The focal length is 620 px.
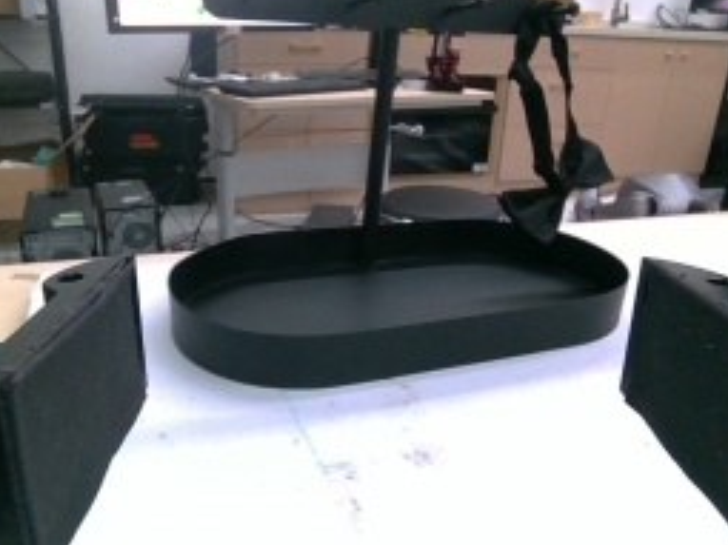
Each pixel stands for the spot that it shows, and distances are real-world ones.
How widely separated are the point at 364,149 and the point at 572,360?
1.888 meters

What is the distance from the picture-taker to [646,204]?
2.429 metres

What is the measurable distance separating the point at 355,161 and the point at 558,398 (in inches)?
75.38

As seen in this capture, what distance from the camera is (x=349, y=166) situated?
85.61 inches

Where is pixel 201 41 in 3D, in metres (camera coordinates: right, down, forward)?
(-0.475, -0.675, 1.762)

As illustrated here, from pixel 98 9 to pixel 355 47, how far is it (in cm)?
122.1

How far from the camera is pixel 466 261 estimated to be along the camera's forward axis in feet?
1.601

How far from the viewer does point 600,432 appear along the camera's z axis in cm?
29.4

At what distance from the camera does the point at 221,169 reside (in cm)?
188.6

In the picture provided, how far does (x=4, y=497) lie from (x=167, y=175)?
2890mm

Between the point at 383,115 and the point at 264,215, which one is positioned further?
the point at 264,215

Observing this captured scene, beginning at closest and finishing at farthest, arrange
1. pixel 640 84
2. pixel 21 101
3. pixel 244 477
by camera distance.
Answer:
1. pixel 244 477
2. pixel 21 101
3. pixel 640 84

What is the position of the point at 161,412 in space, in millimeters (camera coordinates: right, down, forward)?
(-95, 65, 285)

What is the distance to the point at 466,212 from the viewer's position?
142.4 centimetres

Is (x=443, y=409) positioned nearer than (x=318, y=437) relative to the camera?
No

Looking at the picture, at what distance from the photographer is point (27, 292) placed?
43.1 cm

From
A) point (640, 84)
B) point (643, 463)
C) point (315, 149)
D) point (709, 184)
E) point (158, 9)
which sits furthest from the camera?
point (709, 184)

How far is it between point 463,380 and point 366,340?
2.29 inches

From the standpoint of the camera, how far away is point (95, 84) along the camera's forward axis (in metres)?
2.856

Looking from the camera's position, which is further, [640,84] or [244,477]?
[640,84]

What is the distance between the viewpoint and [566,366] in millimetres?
348

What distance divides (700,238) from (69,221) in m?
1.331

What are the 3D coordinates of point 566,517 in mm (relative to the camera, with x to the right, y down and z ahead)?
(76, 93, 241)
